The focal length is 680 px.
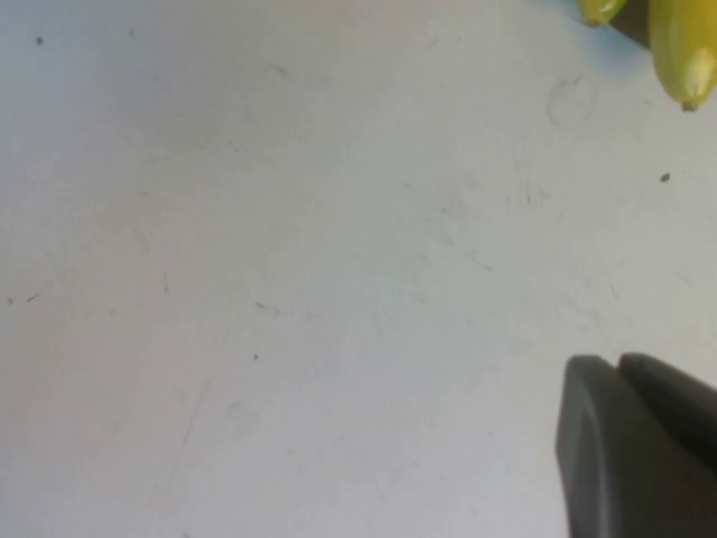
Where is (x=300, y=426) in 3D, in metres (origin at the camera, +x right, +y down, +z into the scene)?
(-0.027, 0.071, 0.336)

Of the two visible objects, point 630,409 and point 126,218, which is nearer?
point 630,409

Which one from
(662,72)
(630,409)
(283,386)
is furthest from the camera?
(283,386)

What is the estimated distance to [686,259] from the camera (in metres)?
0.306

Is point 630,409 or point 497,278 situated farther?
point 497,278

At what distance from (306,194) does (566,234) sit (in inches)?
4.89

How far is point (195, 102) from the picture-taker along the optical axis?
0.340m

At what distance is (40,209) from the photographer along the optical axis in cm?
35.7

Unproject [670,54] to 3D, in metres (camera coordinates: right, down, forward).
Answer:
(0.126, -0.092, 0.275)

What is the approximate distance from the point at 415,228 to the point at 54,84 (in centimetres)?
20.1

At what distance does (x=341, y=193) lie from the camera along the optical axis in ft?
1.079

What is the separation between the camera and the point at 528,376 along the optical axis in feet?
1.047

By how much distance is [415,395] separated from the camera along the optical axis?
1.072ft

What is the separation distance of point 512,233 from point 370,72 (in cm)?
10.2

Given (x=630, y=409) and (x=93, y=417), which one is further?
(x=93, y=417)

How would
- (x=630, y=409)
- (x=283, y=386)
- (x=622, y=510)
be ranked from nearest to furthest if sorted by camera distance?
(x=622, y=510), (x=630, y=409), (x=283, y=386)

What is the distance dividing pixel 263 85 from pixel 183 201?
70mm

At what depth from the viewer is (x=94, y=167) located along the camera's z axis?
13.82 inches

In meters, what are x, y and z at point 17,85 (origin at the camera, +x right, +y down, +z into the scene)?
(-0.176, -0.103, 0.357)

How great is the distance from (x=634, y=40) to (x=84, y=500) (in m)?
0.349

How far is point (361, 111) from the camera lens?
1.069 ft

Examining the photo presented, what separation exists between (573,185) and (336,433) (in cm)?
16.2

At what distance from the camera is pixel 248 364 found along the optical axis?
1.115ft
